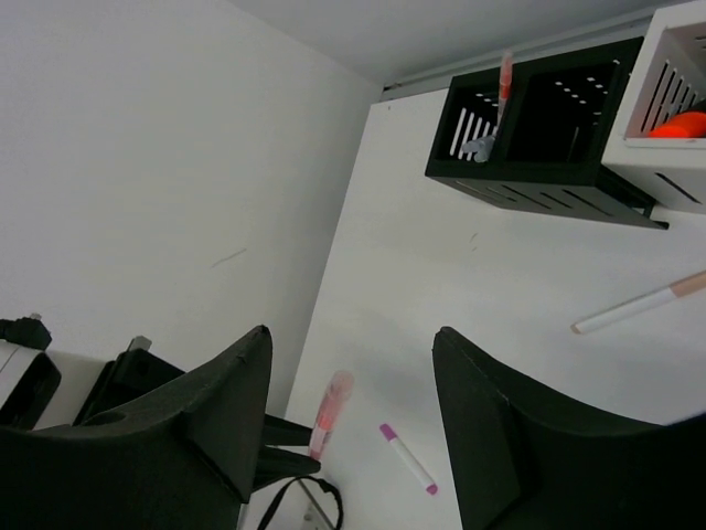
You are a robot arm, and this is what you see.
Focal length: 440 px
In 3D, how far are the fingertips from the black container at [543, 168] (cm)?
approximately 25.9 centimeters

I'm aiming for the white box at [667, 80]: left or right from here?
right

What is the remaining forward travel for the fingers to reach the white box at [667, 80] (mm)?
approximately 213 millimeters

